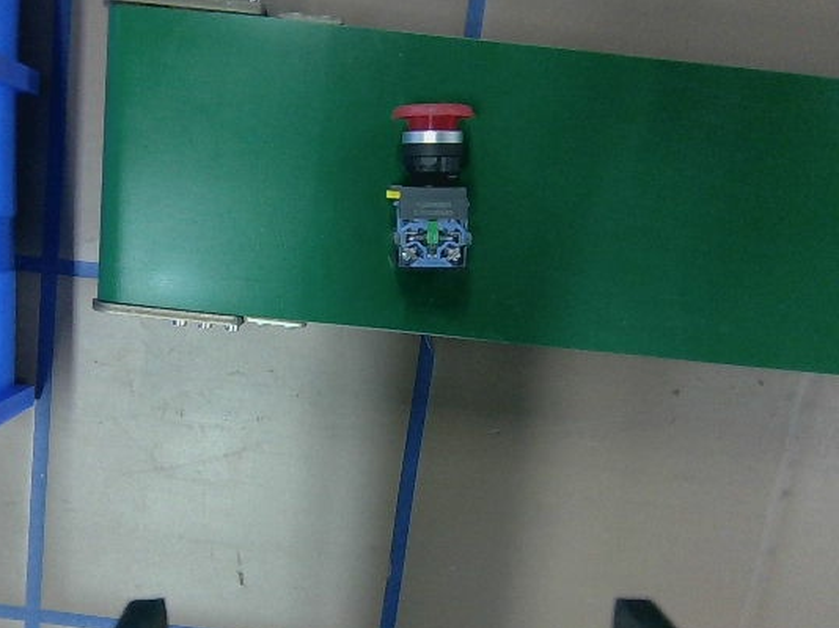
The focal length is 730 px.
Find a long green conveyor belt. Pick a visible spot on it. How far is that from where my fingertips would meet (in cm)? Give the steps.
Where the fingertips would meet: pixel (396, 612), depth ≈ 16.0 cm
Long green conveyor belt: pixel (655, 198), depth ≈ 37.7 cm
Ahead = object depth - fingertip depth = 37.7 - 16.0 = 21.7 cm
Right of the fingertips ≈ 15.1 cm
Down from the fingertips ≈ -13.7 cm
Distance = sqrt(ahead^2 + right^2 + down^2) = sqrt(21.7^2 + 15.1^2 + (-13.7)^2) = 29.8 cm
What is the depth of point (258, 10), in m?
0.360
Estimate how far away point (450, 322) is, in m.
0.386
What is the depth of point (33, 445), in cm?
47.2
